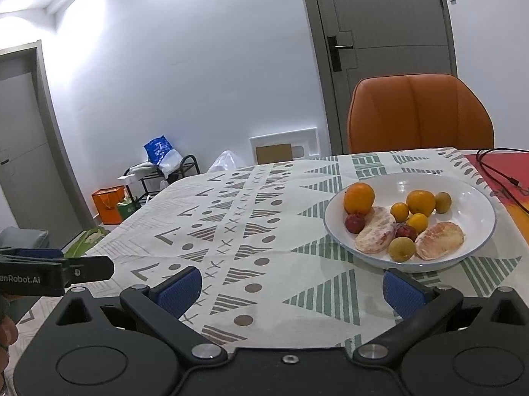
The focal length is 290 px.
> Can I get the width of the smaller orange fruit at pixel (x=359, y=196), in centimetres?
roughly 3.9 centimetres
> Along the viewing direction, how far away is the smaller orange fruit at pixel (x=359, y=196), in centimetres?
Looks like 35.1 centimetres.
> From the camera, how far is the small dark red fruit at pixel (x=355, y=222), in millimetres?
The depth is 338 millimetres.
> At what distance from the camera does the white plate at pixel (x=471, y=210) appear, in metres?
Approximately 0.303 metres.
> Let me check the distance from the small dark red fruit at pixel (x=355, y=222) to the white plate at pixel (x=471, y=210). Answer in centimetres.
The distance is about 15.2 centimetres.
